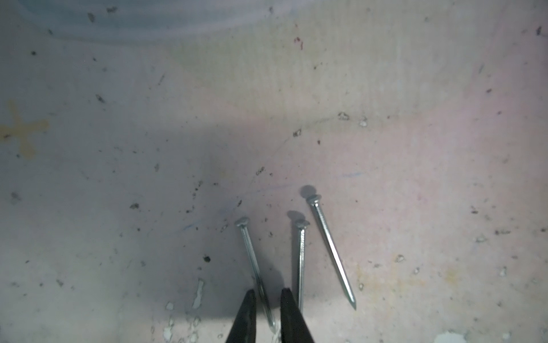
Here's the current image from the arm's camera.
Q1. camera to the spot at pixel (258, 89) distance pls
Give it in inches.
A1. 3.2 inches

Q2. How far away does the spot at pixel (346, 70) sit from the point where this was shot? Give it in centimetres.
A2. 8.0 centimetres

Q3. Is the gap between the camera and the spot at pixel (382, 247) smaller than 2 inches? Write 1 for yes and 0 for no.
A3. 0

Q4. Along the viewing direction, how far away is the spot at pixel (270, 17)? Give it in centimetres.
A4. 7.7 centimetres

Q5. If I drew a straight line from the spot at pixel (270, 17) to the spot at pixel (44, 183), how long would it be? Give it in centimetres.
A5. 12.0 centimetres

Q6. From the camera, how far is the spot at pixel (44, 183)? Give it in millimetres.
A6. 87 millimetres

